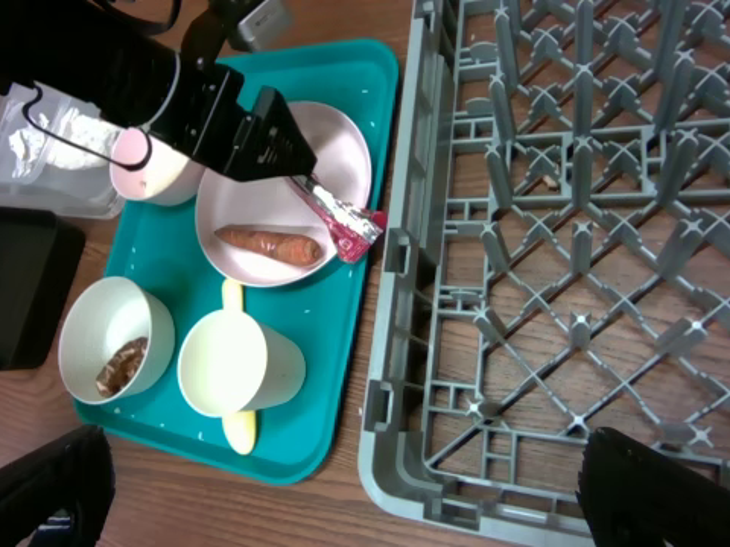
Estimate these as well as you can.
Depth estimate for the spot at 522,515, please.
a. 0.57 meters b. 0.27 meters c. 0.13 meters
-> b.
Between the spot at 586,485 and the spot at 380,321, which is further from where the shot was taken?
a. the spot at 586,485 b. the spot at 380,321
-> b.
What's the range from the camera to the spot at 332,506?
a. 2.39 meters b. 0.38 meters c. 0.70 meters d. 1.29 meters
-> b.
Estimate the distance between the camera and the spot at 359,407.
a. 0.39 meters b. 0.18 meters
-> a.
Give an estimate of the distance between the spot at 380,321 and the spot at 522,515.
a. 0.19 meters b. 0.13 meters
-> b.
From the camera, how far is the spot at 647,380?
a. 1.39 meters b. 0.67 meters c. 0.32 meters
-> c.
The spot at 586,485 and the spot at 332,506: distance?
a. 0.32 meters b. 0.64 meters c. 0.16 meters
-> a.
